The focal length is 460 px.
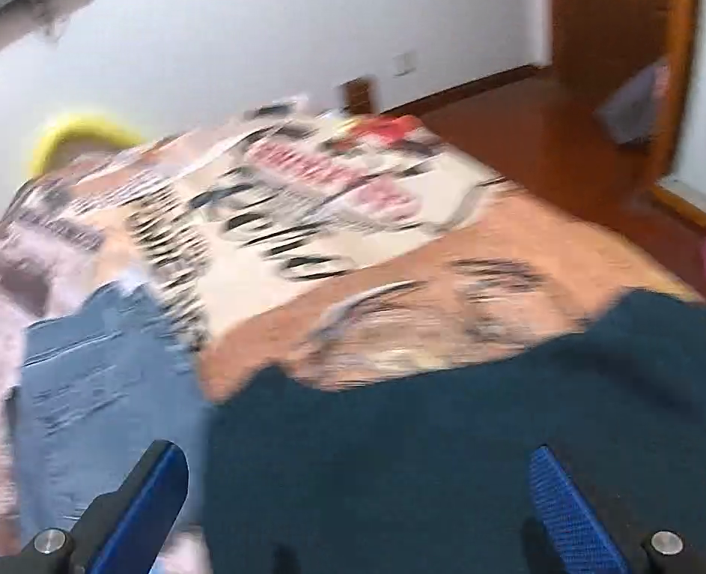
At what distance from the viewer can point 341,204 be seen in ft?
1.57

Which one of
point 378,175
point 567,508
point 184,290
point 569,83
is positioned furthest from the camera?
point 569,83

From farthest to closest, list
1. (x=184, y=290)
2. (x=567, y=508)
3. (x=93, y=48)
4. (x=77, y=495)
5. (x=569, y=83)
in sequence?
(x=569, y=83), (x=93, y=48), (x=184, y=290), (x=77, y=495), (x=567, y=508)

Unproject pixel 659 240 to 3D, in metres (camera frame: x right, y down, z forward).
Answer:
(0.902, -0.152, 1.136)

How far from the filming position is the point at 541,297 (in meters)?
0.34

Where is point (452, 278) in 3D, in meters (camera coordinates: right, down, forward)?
(0.080, -0.007, 0.363)

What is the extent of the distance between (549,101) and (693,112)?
92.6cm

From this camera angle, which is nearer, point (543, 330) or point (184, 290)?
point (543, 330)

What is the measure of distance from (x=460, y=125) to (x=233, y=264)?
1.55 metres

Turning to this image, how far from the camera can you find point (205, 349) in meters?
0.37

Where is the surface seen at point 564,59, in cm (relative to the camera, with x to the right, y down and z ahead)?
(100.8, -111.6, 185.7)

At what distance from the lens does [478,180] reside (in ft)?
1.55

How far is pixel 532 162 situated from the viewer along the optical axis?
4.882ft

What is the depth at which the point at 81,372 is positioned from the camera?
1.194ft

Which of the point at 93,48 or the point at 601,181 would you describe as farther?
the point at 601,181

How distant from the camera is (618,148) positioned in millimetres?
1508

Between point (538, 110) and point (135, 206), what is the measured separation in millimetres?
1781

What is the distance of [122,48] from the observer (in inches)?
41.66

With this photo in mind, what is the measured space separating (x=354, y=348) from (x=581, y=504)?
253mm

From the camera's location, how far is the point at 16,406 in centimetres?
37.0

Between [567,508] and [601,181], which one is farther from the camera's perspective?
[601,181]

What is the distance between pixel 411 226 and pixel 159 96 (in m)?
1.13

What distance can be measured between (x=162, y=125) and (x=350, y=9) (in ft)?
2.45
